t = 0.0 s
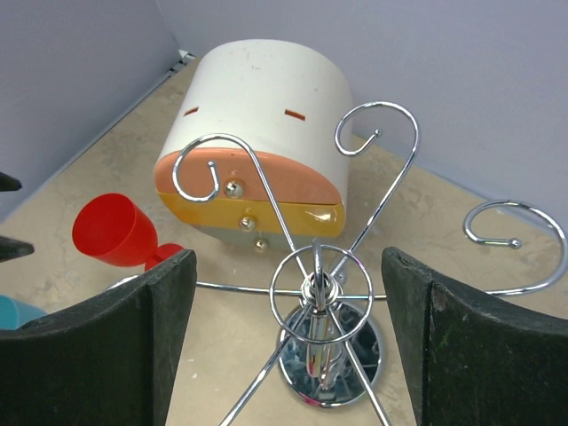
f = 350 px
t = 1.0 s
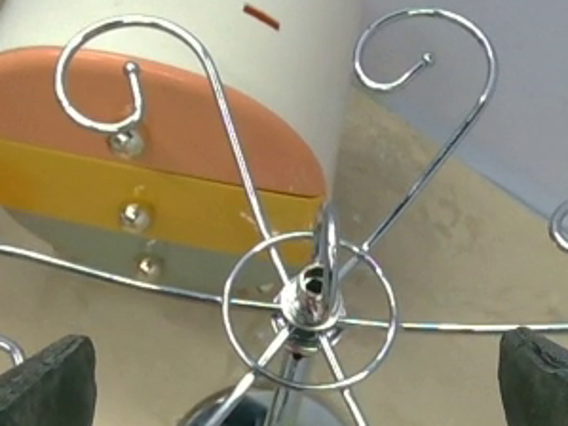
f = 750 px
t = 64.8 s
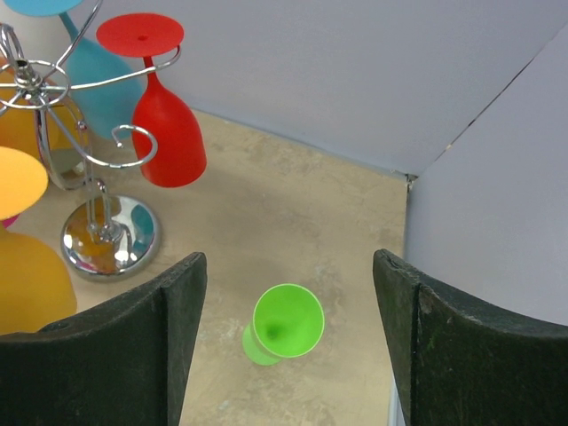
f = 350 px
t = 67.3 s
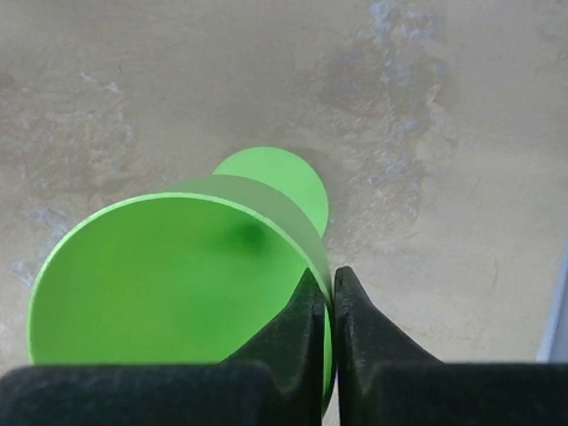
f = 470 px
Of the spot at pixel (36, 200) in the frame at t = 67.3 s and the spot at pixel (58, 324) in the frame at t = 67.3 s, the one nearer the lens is the spot at pixel (58, 324) in the frame at t = 67.3 s.
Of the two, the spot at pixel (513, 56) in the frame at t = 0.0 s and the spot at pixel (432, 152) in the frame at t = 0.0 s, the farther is the spot at pixel (432, 152) in the frame at t = 0.0 s.
